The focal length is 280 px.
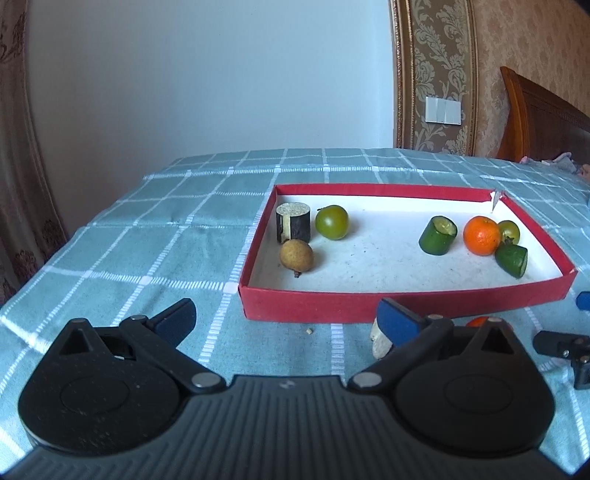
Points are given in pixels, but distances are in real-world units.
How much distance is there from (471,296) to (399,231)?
0.433ft

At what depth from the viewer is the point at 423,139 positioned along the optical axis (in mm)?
804

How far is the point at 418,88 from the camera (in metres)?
0.718

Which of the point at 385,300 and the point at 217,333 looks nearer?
the point at 385,300

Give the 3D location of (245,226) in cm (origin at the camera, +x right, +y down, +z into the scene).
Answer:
(-5.0, -0.8, 32.0)

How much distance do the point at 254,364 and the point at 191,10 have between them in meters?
0.886

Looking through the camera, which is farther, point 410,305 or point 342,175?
point 342,175

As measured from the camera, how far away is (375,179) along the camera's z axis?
0.435 metres

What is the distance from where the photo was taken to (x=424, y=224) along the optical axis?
29.0 cm

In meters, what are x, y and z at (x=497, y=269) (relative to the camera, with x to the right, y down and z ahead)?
(0.209, 0.035, 0.214)

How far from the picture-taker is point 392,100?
2.432 ft

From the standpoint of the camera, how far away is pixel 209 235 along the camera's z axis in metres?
0.302

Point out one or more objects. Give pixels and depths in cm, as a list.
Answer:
- crumb [309, 331]: 18.1 cm

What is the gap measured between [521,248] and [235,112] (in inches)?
30.45

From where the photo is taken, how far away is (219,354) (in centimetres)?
16.8

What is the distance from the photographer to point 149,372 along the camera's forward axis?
5.7cm

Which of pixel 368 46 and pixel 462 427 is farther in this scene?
pixel 368 46

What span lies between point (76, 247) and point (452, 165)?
69.6 centimetres
